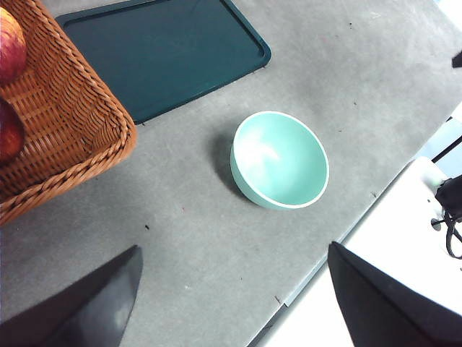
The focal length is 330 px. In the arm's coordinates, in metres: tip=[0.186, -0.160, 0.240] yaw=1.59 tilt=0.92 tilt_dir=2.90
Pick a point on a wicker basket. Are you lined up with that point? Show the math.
Wicker basket: at (81, 131)
Where the gripper would land if lowered straight down: (162, 319)
Error right in the picture ~ -0.105 m
Error up in the picture ~ 0.170 m
Picture right, in the arm's axes = (cos(yaw), sin(yaw)) = (cos(1.59), sin(1.59)) = (-0.019, 1.000)
Picture up, in the arm's axes = (-sin(yaw), cos(yaw)) = (-1.000, -0.019)
Move = error right * picture right + error up * picture up = -0.105 * (-0.019, 1.000) + 0.170 * (-1.000, -0.019) = (-0.168, -0.108) m
Target = tip + move = (0.186, -0.160) + (-0.168, -0.108) = (0.018, -0.268) m
Distance to move = sqrt((-0.168)**2 + (-0.108)**2) = 0.200 m
Lined up (within 0.02 m)? 0.200 >= 0.02, so no
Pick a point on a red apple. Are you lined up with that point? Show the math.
Red apple: at (11, 37)
Where the gripper would land if lowered straight down: (162, 319)
Error right in the picture ~ -0.167 m
Error up in the picture ~ 0.214 m
Picture right, in the arm's axes = (cos(yaw), sin(yaw)) = (cos(1.59), sin(1.59)) = (-0.019, 1.000)
Picture up, in the arm's axes = (-sin(yaw), cos(yaw)) = (-1.000, -0.019)
Move = error right * picture right + error up * picture up = -0.167 * (-0.019, 1.000) + 0.214 * (-1.000, -0.019) = (-0.211, -0.171) m
Target = tip + move = (0.186, -0.160) + (-0.211, -0.171) = (-0.025, -0.331) m
Distance to move = sqrt((-0.211)**2 + (-0.171)**2) = 0.272 m
Lined up (within 0.02 m)? 0.272 >= 0.02, so no
